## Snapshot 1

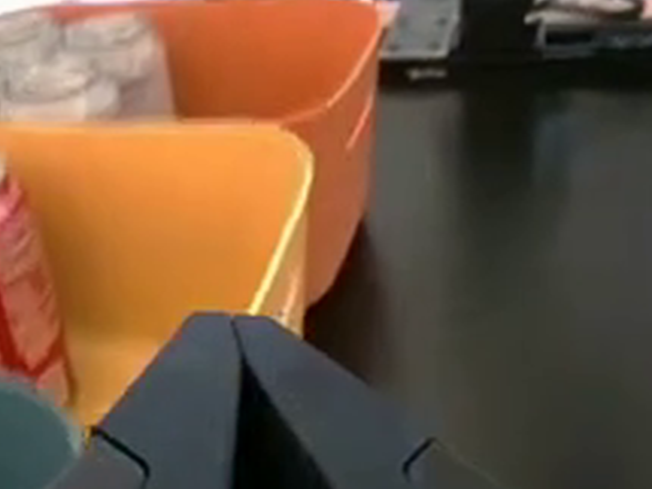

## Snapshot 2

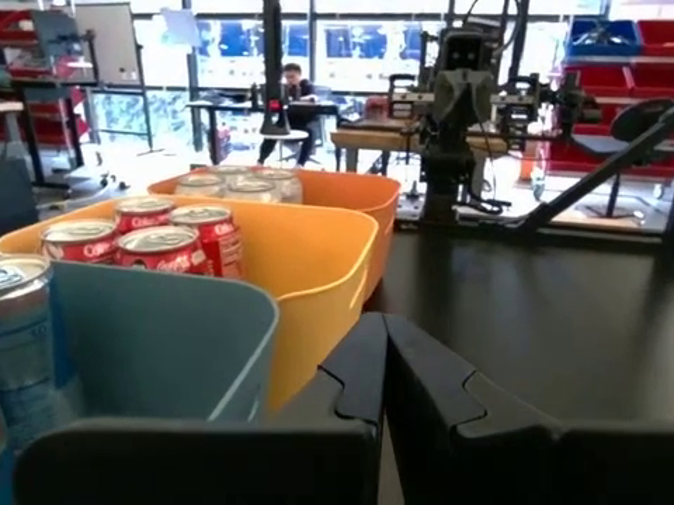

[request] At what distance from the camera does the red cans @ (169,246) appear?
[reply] 33.0 cm
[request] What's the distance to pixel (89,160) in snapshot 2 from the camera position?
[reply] 436.3 cm
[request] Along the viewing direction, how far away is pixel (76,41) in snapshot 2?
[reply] 371.2 cm
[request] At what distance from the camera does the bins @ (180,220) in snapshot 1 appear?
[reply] 45.0 cm
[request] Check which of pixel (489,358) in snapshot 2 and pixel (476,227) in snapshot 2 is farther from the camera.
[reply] Pixel (476,227) in snapshot 2
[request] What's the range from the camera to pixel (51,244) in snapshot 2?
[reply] 33.5 cm
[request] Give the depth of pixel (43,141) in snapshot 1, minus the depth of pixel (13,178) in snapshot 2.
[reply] -257.8 cm
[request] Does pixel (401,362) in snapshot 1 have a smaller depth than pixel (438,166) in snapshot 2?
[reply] Yep
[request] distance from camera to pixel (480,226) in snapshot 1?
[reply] 57.3 cm
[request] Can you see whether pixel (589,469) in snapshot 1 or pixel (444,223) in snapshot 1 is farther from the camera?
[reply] Pixel (444,223) in snapshot 1
